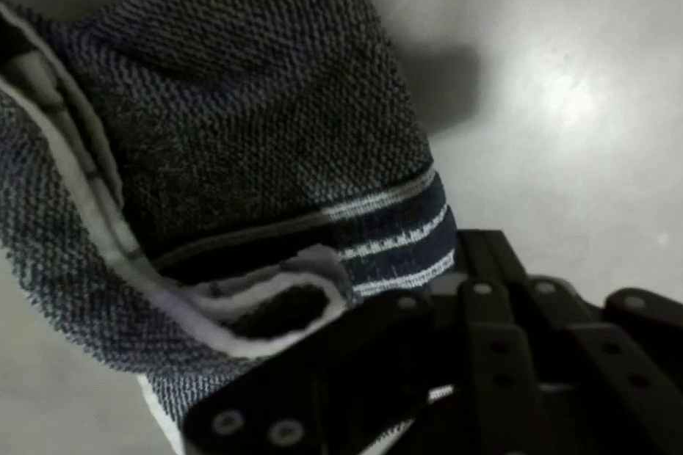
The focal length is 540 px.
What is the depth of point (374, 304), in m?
0.119
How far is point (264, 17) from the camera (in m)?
0.199
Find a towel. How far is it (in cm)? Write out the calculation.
Pixel: (179, 132)
Edge pixels: (1, 244), (383, 32)
Span in pixels = √((383 − 1)² + (244 − 32)²) = 437 px
Physical span ≈ 15.7 cm
Distance = focal length × physical span ÷ span in pixels = 540 × 15.7 ÷ 437 = 19.4 cm
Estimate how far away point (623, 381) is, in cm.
8.8
